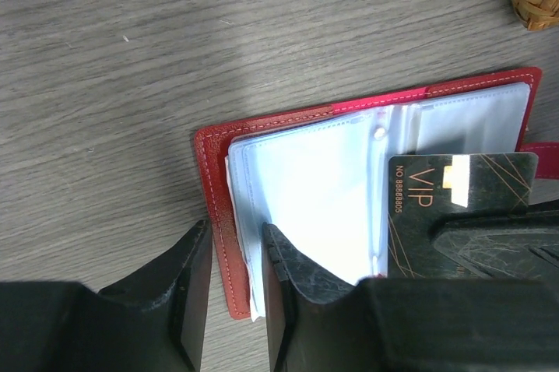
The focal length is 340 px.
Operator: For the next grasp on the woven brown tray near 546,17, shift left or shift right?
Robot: right
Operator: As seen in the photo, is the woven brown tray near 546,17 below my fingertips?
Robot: no
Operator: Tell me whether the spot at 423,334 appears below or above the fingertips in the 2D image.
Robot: below
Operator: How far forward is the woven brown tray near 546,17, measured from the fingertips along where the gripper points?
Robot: 0.05 metres
